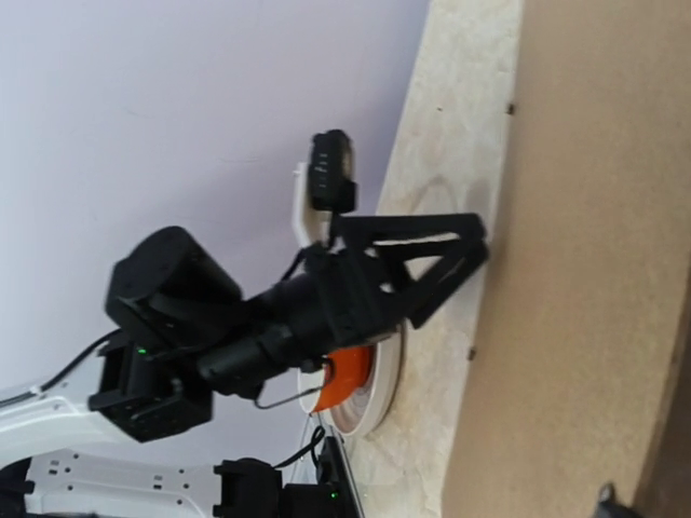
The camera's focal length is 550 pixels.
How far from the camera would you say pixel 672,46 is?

22.6 cm.

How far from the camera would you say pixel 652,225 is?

22.4 cm.

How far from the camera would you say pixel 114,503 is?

48.6 cm.

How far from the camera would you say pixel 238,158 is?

63.3 cm.

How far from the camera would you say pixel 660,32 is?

23.4 cm.

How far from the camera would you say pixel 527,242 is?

33.6 cm.

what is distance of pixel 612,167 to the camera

25.6 cm.

